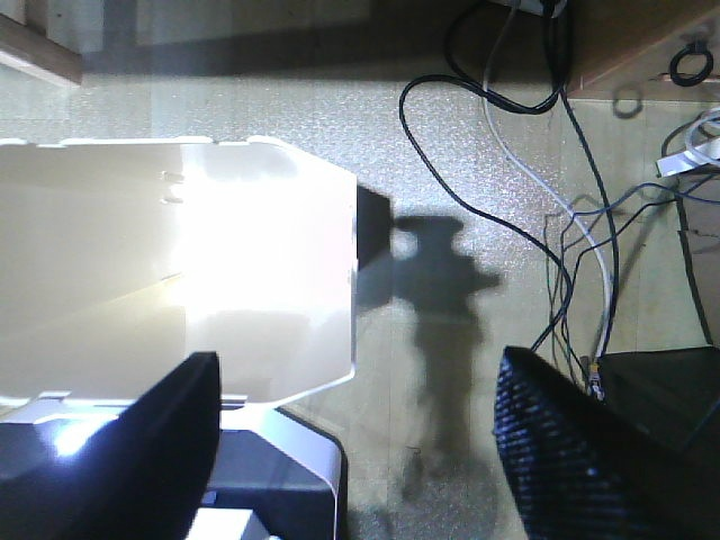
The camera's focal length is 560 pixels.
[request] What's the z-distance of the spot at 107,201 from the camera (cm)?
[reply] Roughly 62.8 cm from the viewpoint.
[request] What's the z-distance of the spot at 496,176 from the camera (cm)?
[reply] 86.9 cm.
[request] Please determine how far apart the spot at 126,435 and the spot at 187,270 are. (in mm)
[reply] Just about 738 mm.
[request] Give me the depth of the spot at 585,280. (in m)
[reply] Looks like 0.875 m.
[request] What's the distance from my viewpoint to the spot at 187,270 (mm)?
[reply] Somewhere near 789 mm.
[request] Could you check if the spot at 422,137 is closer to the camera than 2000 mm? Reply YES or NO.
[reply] YES
